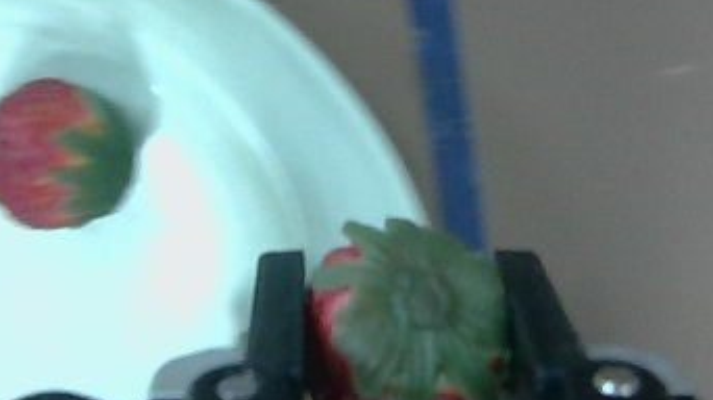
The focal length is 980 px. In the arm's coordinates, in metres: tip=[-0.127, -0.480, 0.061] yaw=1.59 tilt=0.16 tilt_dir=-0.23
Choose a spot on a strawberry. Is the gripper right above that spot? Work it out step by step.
Strawberry: pixel (53, 148)
Going straight down, the gripper lands at: (401, 310)
Offset right in the image ≈ -0.070 m
Offset up in the image ≈ 0.010 m
Image right, in the arm's axes = (cos(yaw), sin(yaw)) = (cos(1.59), sin(1.59)) = (-0.019, 1.000)
Image up, in the arm's axes = (-sin(yaw), cos(yaw)) = (-1.000, -0.019)
Move = offset right × image right + offset up × image up = -0.070 × (-0.019, 1.000) + 0.010 × (-1.000, -0.019) = (-0.009, -0.070) m
New position = tip + move = (-0.127, -0.480) + (-0.009, -0.070) = (-0.136, -0.550) m
Length of the move = √((-0.009)² + (-0.070)²) = 0.071 m
Lined up (within 0.02 m)? 0.071 ≥ 0.02, so no
